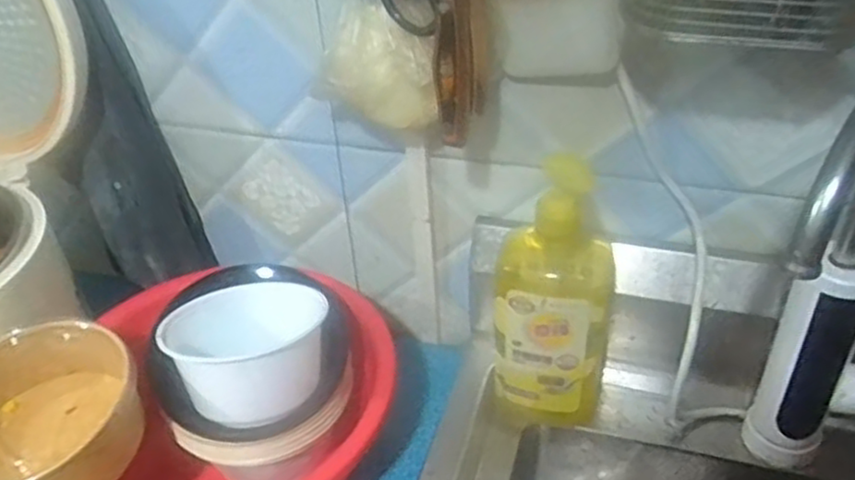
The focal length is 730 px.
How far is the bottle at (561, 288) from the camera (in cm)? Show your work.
Edges: (571, 154), (538, 423)
Physical size: about 23.3 cm
Size in the image = sqrt((571 - 538)^2 + (423 - 154)^2) = 271 px
Distance = focal length * physical size / size in the image = 730 * 23.3 / 271 = 62.8 cm
